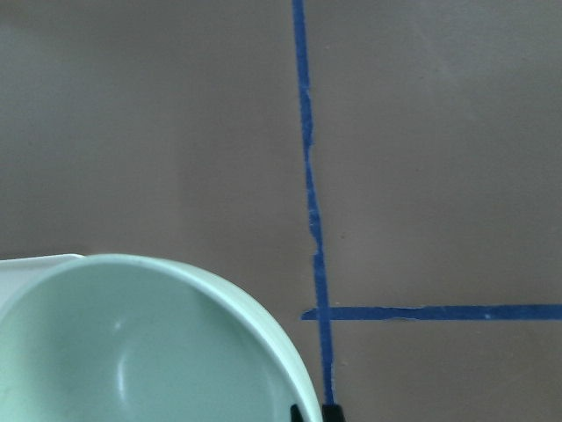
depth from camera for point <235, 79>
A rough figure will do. 36 centimeters
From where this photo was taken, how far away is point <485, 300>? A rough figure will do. 27 centimeters
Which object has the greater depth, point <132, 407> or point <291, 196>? Point <291, 196>
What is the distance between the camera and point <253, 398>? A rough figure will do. 18 centimeters
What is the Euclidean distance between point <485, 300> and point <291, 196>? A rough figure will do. 16 centimeters
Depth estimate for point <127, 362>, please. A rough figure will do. 19 centimeters
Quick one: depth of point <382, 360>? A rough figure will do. 30 centimeters
